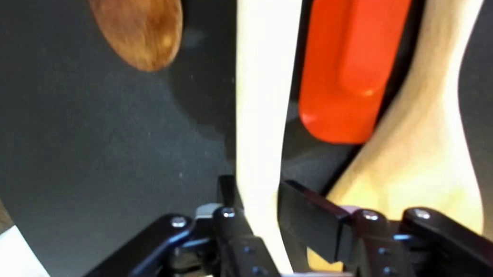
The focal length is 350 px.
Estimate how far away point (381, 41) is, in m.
0.146
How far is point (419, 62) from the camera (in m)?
0.151
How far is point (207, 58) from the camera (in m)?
0.168
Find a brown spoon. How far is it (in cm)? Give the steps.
Position in the image: (138, 19)
Opposite edges: (102, 33), (181, 33)
Apparent span = 181 - 102 = 79 px
Physical span ≈ 3.5 cm
Depth = focal length × physical span / apparent span = 350 × 3.5 / 79 = 15.5 cm
